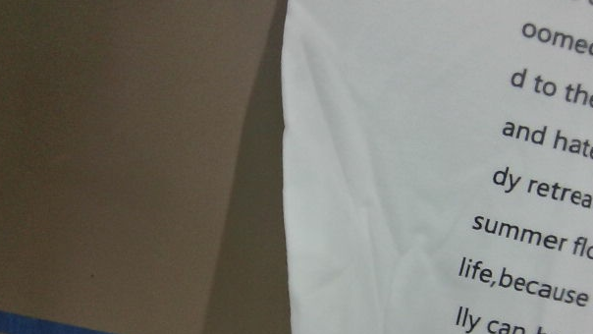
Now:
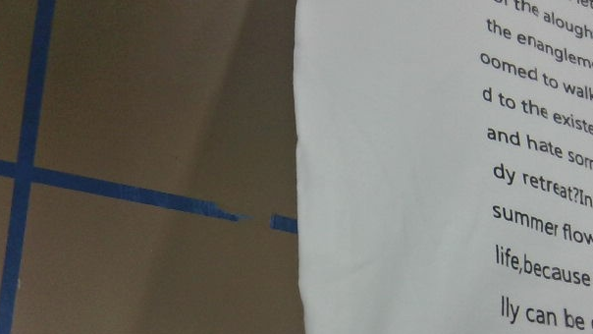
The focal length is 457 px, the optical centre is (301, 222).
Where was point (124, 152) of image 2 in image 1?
[19, 268]
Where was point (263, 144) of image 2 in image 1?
[217, 258]
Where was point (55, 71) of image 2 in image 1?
out of view
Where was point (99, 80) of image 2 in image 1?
out of view
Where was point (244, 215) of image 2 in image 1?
out of view
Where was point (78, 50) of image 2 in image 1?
out of view
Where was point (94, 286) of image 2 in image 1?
out of view
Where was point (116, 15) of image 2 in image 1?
[15, 81]
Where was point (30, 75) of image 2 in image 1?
out of view
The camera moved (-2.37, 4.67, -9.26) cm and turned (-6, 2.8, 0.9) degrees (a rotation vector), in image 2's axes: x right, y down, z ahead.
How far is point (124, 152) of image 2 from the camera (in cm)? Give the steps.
Same point in image 1: (19, 268)
Lens distortion: small
With the camera's turn undone = (19, 268) rotated by (6, -2.8, -0.9) degrees = (-11, 225)
Disparity in x = -11 - 124 = -135 px
Pixels from centre = -11 - 301 = -312 px
Depth = (focal length * move right - pixels from centre * move ahead) / disparity = (457 * (-2.37) - (-312) * (-9.26)) / (-135) = (-1083.09 - 2889.12) / (-135) = -3972.21 / (-135) = 29.4 cm
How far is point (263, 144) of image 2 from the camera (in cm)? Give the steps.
Same point in image 1: (217, 258)
Lens distortion: small
With the camera's turn undone = (217, 258) rotated by (6, -2.8, -0.9) degrees = (194, 212)
Disparity in x = 194 - 263 = -69 px
Pixels from centre = 194 - 301 = -107 px
Depth = (focal length * move right - pixels from centre * move ahead) / disparity = (457 * (-2.37) - (-107) * (-9.26)) / (-69) = (-1083.09 - 990.82) / (-69) = -2073.91 / (-69) = 30.1 cm
